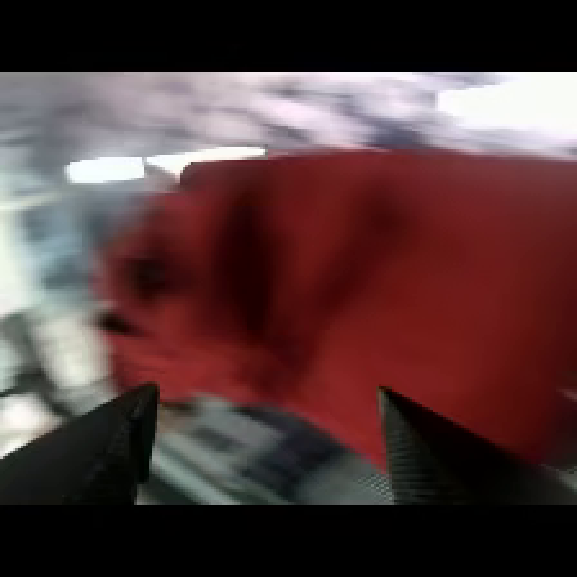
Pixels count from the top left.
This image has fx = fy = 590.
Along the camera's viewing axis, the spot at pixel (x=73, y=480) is 10.9 centimeters out.
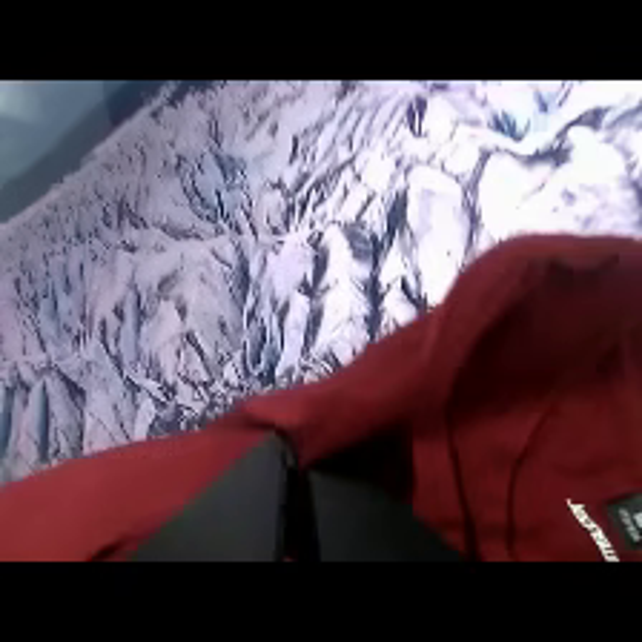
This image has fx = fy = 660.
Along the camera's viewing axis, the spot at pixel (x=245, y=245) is 38.5 centimeters out.
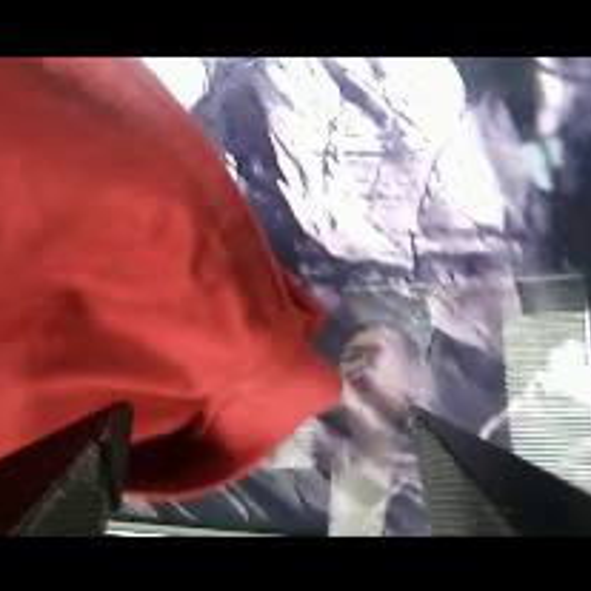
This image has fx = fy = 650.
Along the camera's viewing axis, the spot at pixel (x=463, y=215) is 20.0 centimeters out.
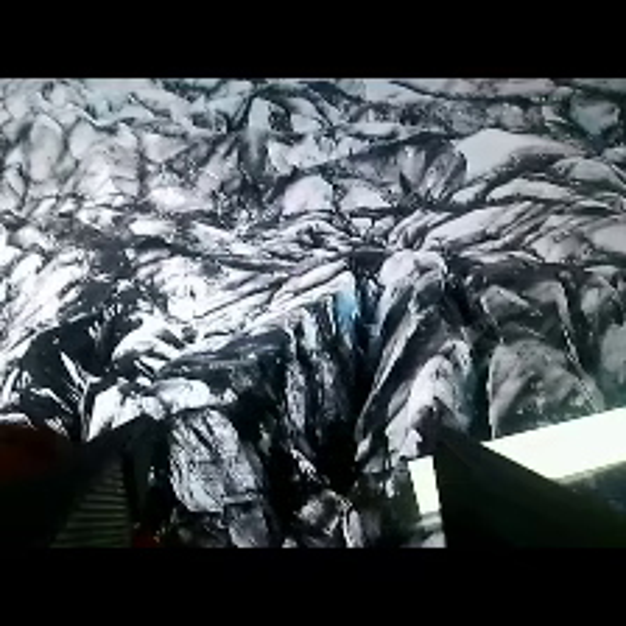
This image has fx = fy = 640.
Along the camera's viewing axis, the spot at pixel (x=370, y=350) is 54.2 centimeters out.
